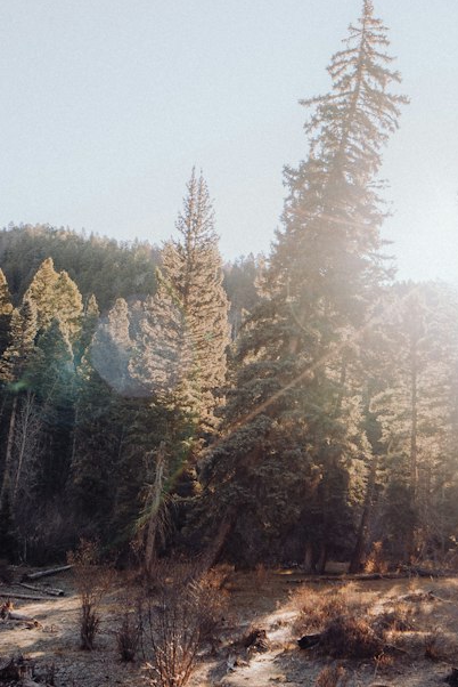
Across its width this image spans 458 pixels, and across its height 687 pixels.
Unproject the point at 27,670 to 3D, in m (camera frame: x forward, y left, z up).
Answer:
(16.98, 4.66, -7.61)

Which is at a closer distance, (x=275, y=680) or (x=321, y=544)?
(x=275, y=680)

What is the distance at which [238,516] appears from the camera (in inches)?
1110

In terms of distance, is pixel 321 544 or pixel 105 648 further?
pixel 321 544

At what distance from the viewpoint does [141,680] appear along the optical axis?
16.9 metres

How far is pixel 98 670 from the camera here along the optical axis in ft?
57.9

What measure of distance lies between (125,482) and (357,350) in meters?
16.5

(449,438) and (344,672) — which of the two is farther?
(449,438)

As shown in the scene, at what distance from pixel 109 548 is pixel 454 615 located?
63.4 feet

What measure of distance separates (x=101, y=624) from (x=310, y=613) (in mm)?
6856

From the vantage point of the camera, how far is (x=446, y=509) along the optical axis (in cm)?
5141

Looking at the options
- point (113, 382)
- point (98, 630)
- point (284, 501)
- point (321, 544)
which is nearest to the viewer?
point (98, 630)

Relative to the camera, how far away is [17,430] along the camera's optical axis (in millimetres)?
52326

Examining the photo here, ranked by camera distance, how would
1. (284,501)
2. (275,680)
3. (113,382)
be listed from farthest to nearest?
(113,382)
(284,501)
(275,680)

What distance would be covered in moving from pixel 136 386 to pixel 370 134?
665 inches

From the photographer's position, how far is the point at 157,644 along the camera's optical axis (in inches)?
639

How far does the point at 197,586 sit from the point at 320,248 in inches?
476

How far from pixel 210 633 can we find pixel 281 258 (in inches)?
500

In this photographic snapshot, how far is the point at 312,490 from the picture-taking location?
3364cm

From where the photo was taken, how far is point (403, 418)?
40.5m

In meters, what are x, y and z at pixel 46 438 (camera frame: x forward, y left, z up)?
(54.57, 13.91, -7.19)

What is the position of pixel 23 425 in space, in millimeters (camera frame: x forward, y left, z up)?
(50457, 14483, -5675)

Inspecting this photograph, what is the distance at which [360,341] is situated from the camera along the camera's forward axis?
25230mm
